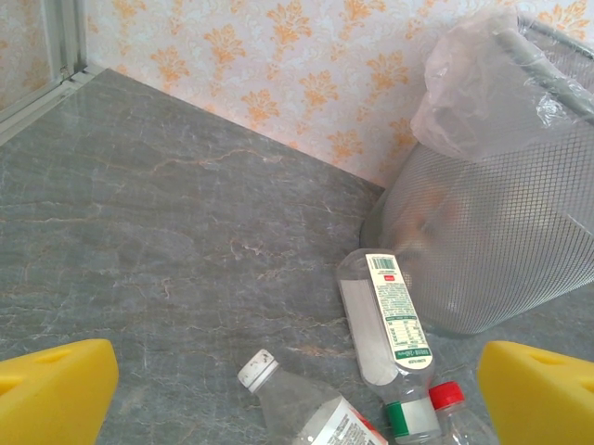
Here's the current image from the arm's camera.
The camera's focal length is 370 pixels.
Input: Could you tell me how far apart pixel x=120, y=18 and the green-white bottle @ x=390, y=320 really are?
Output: 0.523 m
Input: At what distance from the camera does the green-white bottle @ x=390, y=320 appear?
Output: 0.343 m
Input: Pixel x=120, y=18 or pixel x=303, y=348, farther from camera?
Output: pixel x=120, y=18
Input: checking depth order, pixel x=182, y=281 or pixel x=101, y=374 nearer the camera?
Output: pixel x=101, y=374
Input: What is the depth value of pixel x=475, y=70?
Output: 0.285 m
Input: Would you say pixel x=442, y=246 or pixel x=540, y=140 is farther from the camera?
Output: pixel x=442, y=246
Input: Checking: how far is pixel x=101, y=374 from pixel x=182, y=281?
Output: 0.284 m
